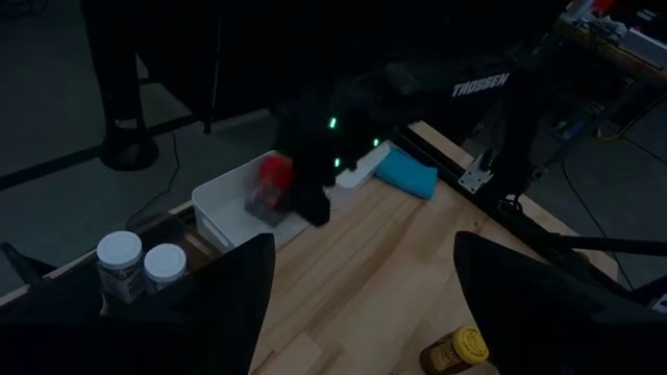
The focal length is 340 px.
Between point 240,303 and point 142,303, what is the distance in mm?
22

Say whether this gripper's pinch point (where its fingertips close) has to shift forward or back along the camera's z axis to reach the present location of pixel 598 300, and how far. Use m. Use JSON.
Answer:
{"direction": "back", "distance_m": 0.047}

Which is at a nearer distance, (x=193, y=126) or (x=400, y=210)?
(x=400, y=210)

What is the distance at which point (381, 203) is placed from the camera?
742 millimetres

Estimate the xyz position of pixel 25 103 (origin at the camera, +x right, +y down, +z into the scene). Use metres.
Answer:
(-1.481, -0.414, 1.595)

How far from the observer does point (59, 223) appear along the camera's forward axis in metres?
1.280

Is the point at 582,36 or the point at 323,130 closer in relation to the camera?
the point at 323,130

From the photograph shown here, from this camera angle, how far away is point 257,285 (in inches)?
3.53

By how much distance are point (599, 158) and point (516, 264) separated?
416.7 cm

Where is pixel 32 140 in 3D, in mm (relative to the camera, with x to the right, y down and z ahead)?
(-1339, -222, 1476)

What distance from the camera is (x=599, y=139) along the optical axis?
142.78 inches

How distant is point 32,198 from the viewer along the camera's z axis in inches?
51.60

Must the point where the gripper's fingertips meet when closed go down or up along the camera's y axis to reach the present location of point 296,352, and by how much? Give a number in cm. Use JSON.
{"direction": "down", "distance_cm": 21.5}

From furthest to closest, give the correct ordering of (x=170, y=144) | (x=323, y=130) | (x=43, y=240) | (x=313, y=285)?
(x=170, y=144) → (x=43, y=240) → (x=313, y=285) → (x=323, y=130)

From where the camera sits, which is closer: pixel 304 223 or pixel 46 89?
pixel 304 223

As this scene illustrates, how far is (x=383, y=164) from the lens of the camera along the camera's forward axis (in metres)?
0.793

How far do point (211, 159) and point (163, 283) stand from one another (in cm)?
144.1

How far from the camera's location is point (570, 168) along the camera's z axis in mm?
3000

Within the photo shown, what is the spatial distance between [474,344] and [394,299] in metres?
0.162

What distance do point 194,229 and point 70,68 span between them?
1.983 metres

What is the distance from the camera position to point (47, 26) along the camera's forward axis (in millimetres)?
2008

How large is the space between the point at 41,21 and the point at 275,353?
2.613 meters

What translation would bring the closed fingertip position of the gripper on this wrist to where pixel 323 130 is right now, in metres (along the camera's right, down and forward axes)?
(-0.024, -0.087, 0.276)

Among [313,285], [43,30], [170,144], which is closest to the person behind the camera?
[313,285]

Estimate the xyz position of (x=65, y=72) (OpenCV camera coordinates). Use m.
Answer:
(-1.466, -0.639, 1.807)

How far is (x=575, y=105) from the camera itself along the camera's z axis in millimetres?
2730

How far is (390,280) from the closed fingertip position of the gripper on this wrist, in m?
0.536
